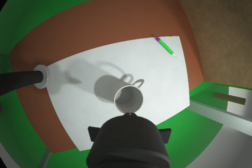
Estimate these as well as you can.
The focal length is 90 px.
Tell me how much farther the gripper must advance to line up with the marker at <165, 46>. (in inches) 9.2 in
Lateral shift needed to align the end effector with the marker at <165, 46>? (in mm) 148 mm right
